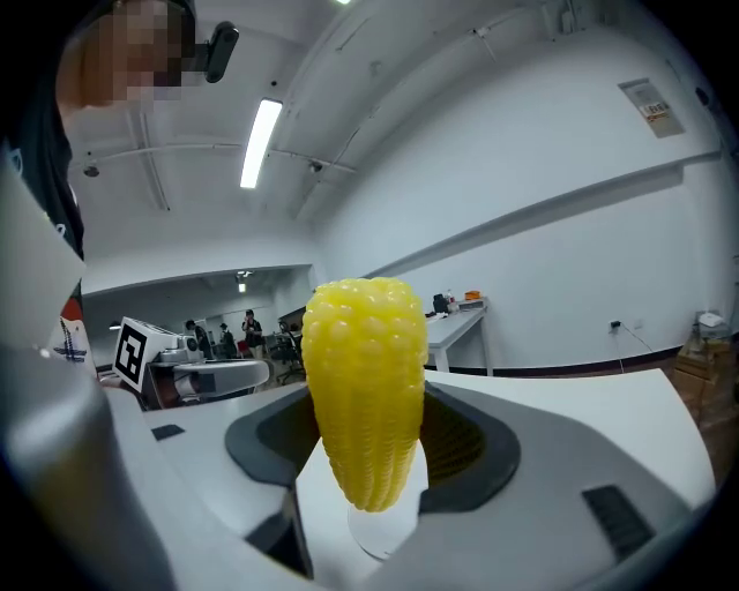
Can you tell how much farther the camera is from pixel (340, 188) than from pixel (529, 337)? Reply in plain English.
About 150 cm.
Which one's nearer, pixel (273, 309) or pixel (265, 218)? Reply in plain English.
Looks like pixel (265, 218).
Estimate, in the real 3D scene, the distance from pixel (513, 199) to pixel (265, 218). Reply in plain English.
About 377 cm, straight-line.
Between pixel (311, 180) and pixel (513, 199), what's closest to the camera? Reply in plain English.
Pixel (513, 199) is closer to the camera.
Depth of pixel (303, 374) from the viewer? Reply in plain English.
Looks like 293 cm.
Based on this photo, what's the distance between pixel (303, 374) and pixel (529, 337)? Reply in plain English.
Roughly 334 cm in a straight line.
